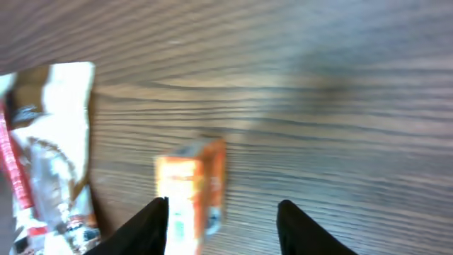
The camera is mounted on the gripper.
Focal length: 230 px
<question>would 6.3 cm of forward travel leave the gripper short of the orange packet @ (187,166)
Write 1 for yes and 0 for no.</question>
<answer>0</answer>
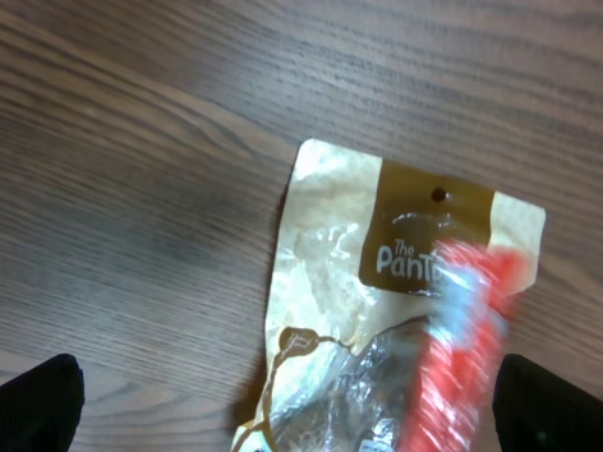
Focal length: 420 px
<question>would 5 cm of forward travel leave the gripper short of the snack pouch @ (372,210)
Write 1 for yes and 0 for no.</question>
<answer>1</answer>
